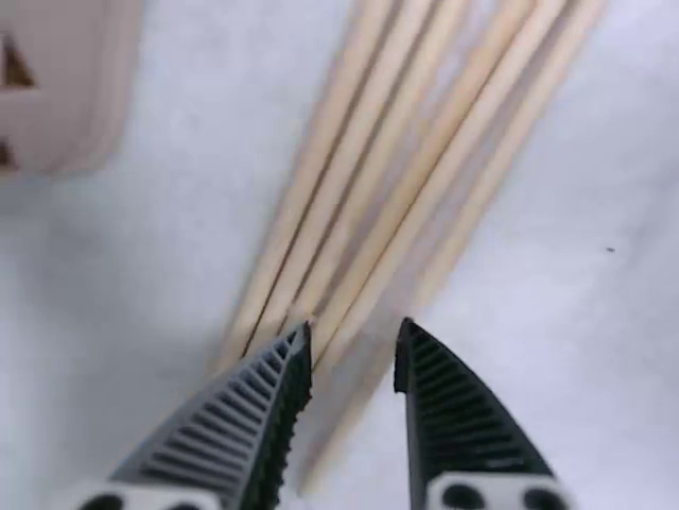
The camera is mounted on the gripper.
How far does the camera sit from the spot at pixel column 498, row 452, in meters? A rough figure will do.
0.09
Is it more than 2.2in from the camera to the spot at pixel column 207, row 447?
yes
